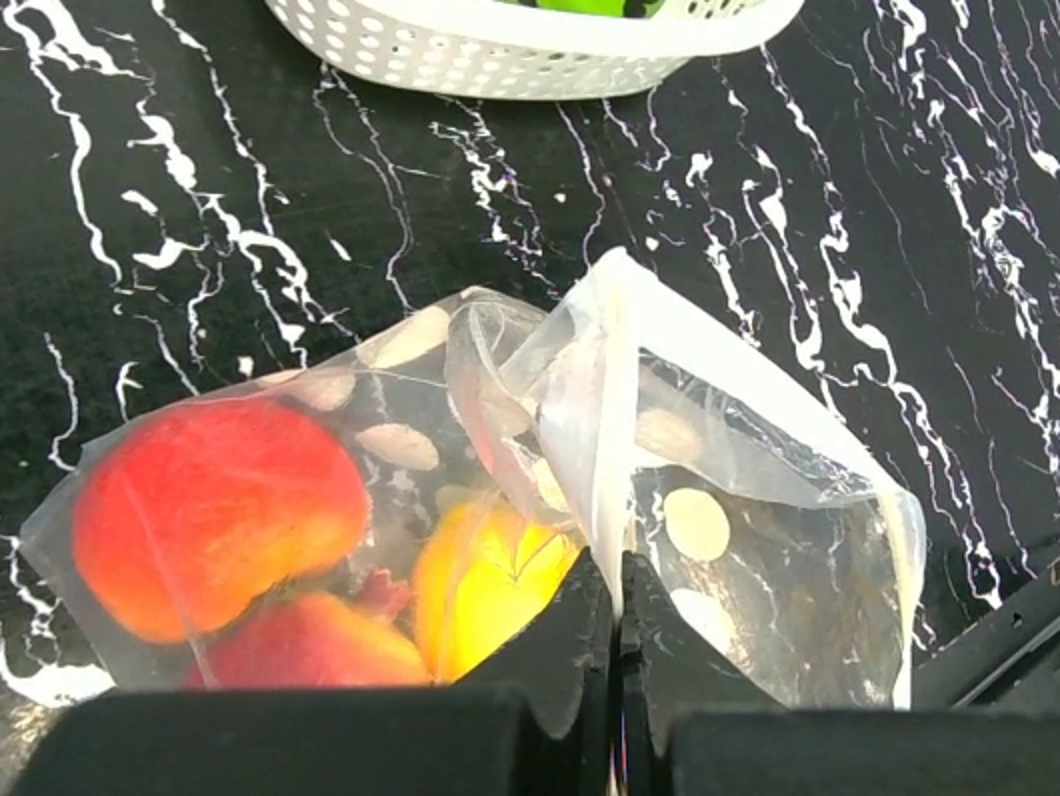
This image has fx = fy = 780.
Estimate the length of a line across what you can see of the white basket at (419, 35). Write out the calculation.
Real span ≈ 17.8 cm
Edges: (303, 40), (765, 40)
Apparent span = 765 − 303 = 462 px
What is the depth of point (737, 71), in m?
0.413
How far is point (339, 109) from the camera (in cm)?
31.6
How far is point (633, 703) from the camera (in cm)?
8.2
